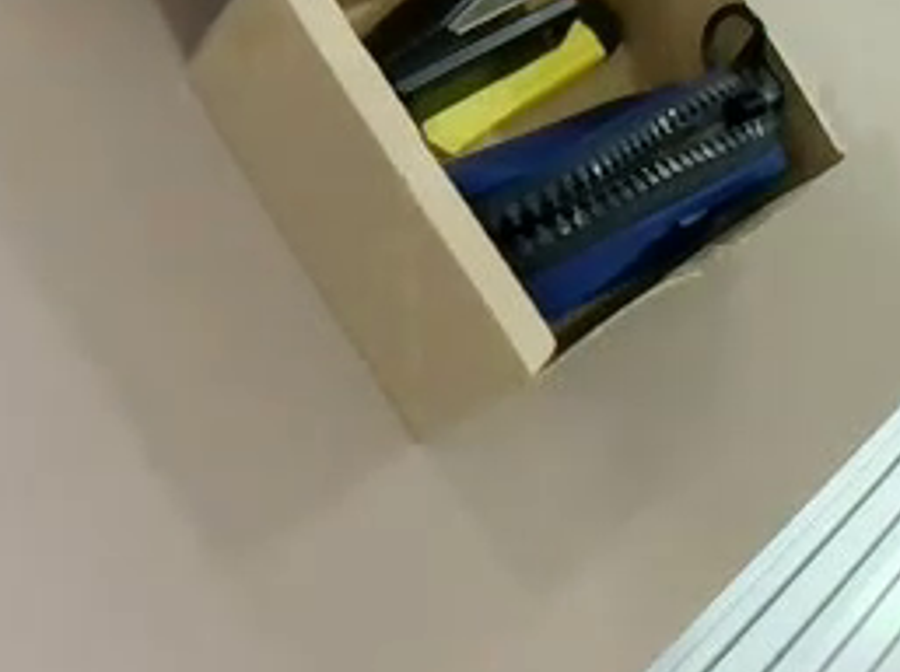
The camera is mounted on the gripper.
How wide does the hand have to open to take the navy blue zippered fabric pouch? Give it in mm. -> 75 mm
Is the slim yellow-and-black utility knife or the navy blue zippered fabric pouch the nearer one? -> the navy blue zippered fabric pouch
camera to the small black stapler distance pls
Give it in mm. -> 561 mm
